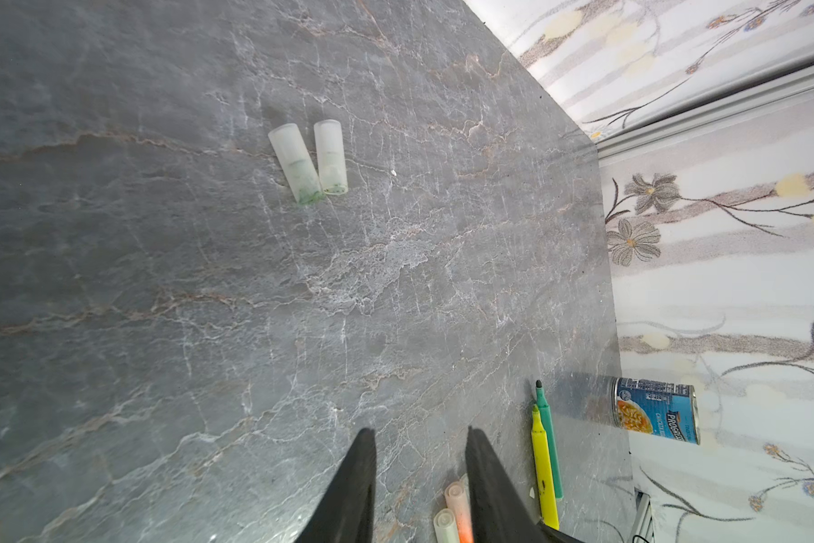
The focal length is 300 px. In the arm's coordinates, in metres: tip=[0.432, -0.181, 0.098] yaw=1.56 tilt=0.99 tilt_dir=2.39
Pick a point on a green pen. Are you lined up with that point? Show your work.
Green pen: pixel (541, 398)
Spot straight below the gripper: (296, 402)
Error right in the picture ≈ 0.265 m
Error up in the picture ≈ -0.034 m
Picture right, in the arm's axes = (cos(yaw), sin(yaw)) = (cos(1.56), sin(1.56)) = (0.011, 1.000)
Picture up, in the arm's axes = (-sin(yaw), cos(yaw)) = (-1.000, 0.011)
Move = error right · picture right + error up · picture up = 0.265 · (0.011, 1.000) + (-0.034) · (-1.000, 0.011) = (0.037, 0.265) m
Target = tip + move = (0.432, -0.181) + (0.037, 0.265) = (0.469, 0.084) m
Distance to move = √(0.037² + 0.265²) = 0.268 m
Lined up (within 0.02 m)? 0.268 ≥ 0.02, so no
